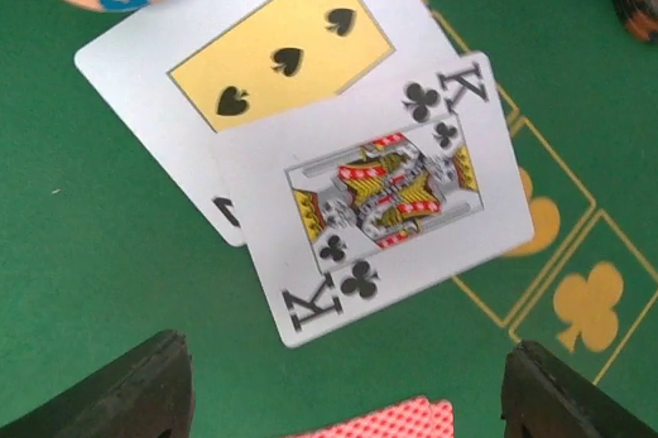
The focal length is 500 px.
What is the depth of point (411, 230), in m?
0.149
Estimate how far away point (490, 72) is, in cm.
15.5
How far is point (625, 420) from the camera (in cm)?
6.2
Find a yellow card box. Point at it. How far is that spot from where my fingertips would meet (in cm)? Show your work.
Where the fingertips would meet: pixel (353, 365), depth ≈ 9.5 cm
Yellow card box: pixel (312, 39), depth ≈ 13.8 cm
Forward = object depth - fingertip depth = 13.8 - 9.5 = 4.3 cm
Right of the fingertips ≈ -1.1 cm
Down from the fingertips ≈ -7.6 cm
Distance = sqrt(forward^2 + right^2 + down^2) = sqrt(4.3^2 + (-1.1)^2 + (-7.6)^2) = 8.8 cm
